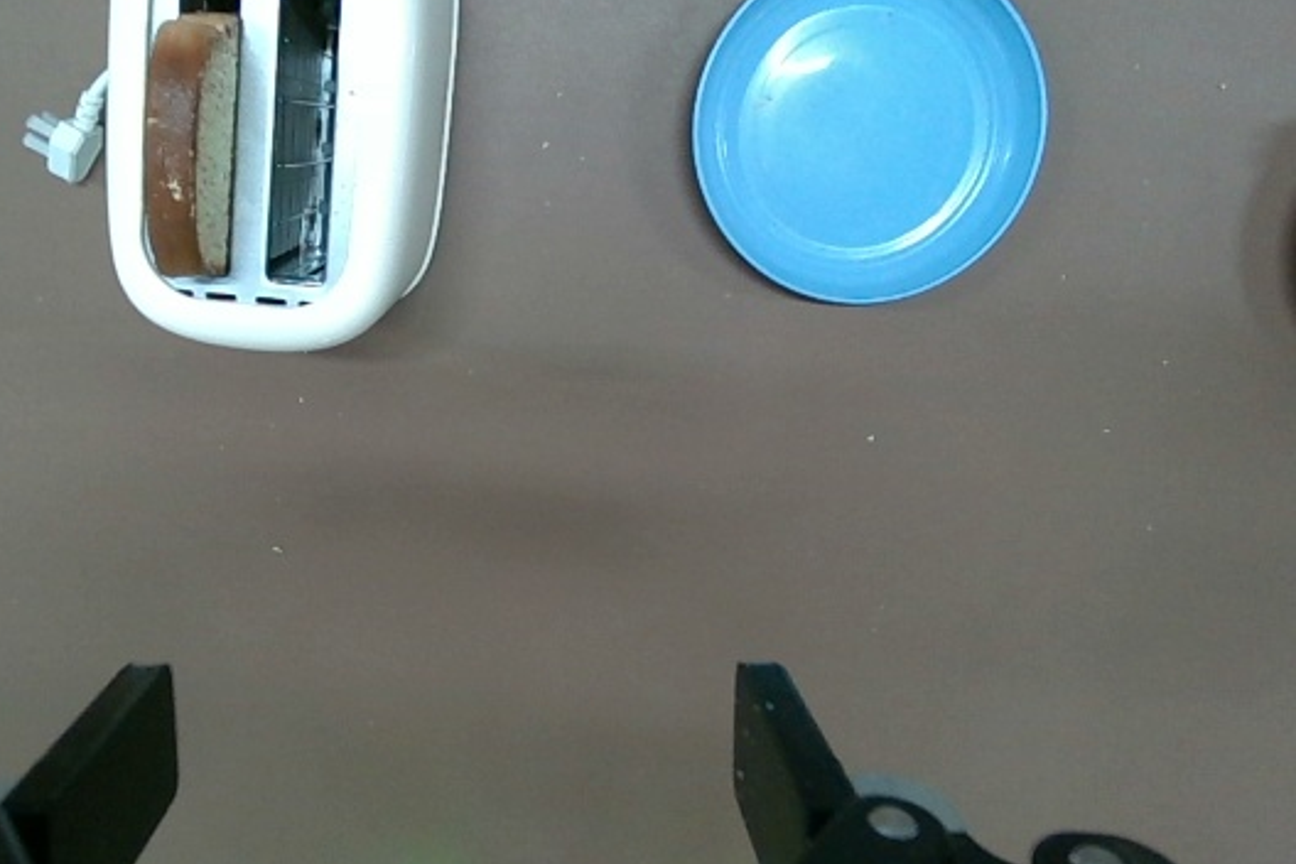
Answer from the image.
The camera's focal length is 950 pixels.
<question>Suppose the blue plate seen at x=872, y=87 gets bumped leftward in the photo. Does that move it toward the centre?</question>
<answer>Yes</answer>
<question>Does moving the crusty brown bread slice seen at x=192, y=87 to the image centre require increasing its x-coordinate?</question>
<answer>Yes</answer>
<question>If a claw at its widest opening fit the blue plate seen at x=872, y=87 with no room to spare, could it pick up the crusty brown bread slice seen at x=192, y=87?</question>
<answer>Yes</answer>
